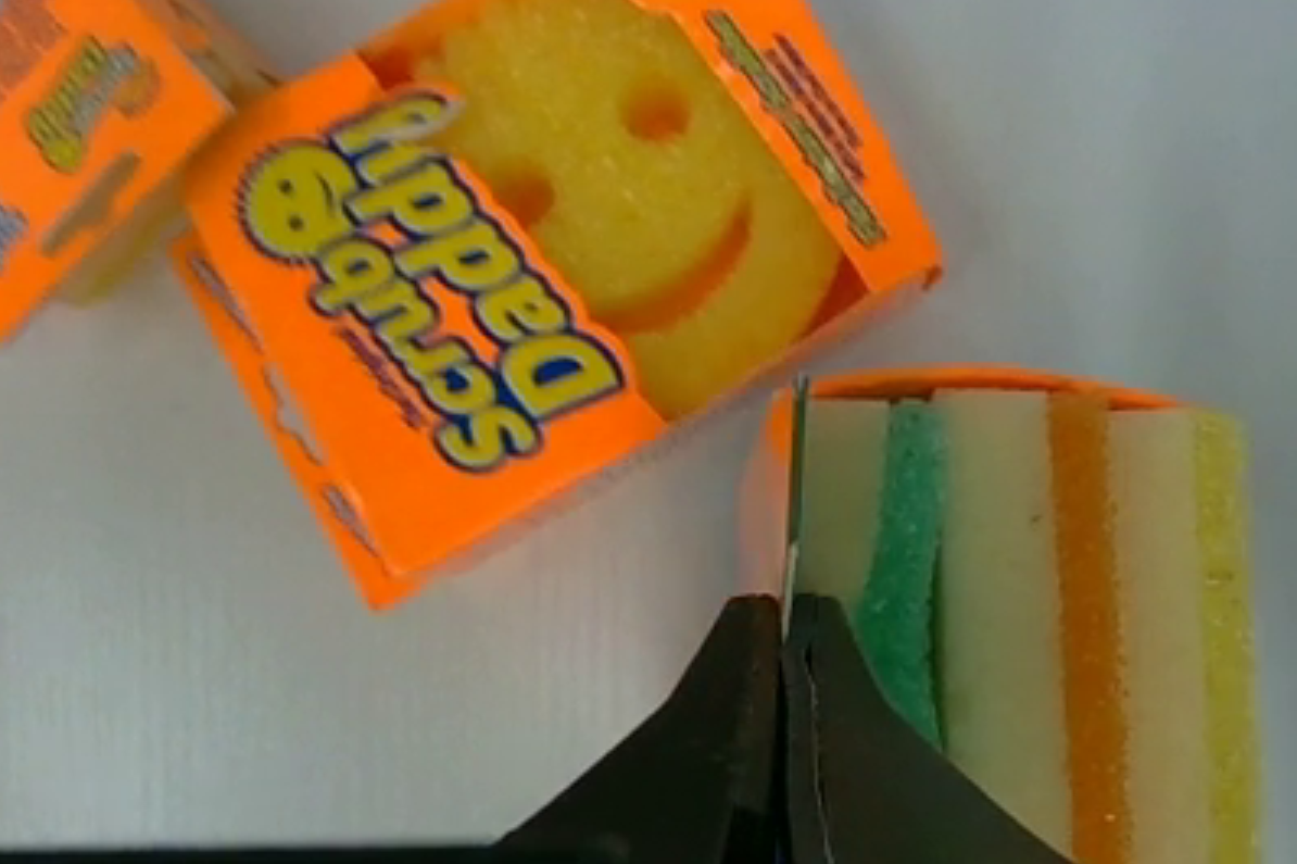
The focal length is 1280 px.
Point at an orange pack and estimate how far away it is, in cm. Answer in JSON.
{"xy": [597, 190], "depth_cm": 26.7}
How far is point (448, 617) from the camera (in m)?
0.30
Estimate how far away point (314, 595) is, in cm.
29.6
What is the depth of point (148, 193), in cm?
25.1
